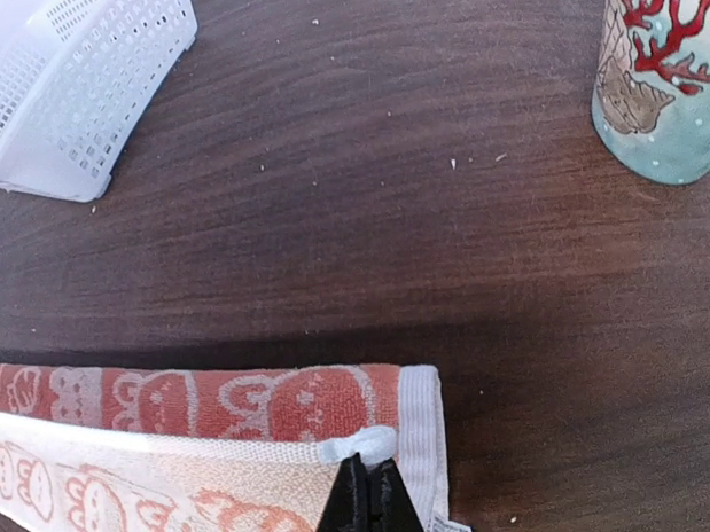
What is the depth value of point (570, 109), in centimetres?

17.2 centimetres.

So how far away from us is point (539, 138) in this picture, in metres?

0.172 metres.

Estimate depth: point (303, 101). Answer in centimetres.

22.4 centimetres.

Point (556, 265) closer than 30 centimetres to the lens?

Yes.

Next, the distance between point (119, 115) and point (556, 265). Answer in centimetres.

30.4 centimetres.

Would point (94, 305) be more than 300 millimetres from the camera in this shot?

No.

